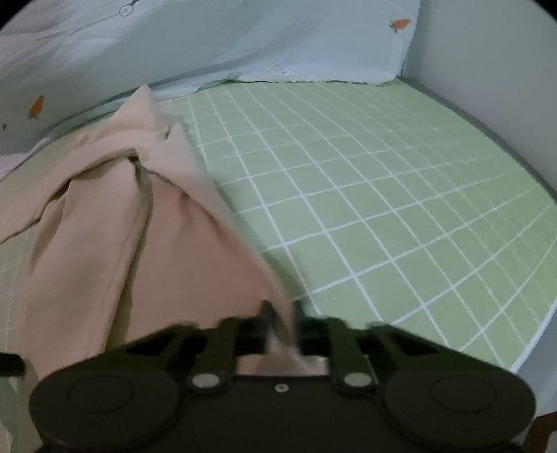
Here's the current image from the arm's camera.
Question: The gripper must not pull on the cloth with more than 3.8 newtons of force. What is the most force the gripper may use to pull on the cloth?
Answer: It may pull with at most 3.8 newtons.

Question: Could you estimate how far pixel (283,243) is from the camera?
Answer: 0.210 m

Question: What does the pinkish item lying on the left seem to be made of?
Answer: Soft fabric

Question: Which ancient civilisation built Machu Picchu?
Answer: The Inca

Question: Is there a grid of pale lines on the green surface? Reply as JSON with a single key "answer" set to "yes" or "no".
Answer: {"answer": "yes"}

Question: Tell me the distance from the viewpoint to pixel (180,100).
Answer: 0.420 m

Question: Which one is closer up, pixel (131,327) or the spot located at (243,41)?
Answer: pixel (131,327)

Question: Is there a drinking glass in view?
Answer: No, there isn't.

